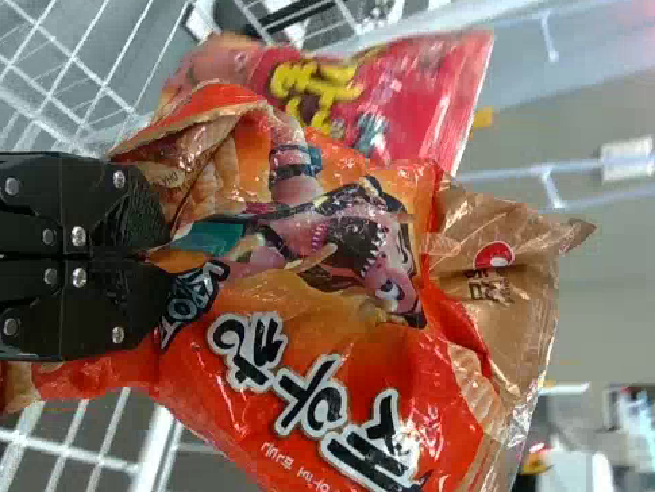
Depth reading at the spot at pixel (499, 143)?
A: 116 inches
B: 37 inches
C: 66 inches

C

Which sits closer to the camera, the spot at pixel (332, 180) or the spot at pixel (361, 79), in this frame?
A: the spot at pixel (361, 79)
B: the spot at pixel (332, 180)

B

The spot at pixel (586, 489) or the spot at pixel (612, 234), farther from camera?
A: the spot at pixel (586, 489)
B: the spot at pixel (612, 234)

A

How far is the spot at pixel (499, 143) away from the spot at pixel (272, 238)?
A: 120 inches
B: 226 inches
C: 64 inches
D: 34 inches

C

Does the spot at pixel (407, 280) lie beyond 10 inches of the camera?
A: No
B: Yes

A

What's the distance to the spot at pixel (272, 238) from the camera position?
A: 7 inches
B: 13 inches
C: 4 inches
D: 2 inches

A

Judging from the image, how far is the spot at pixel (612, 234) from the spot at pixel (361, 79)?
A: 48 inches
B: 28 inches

A

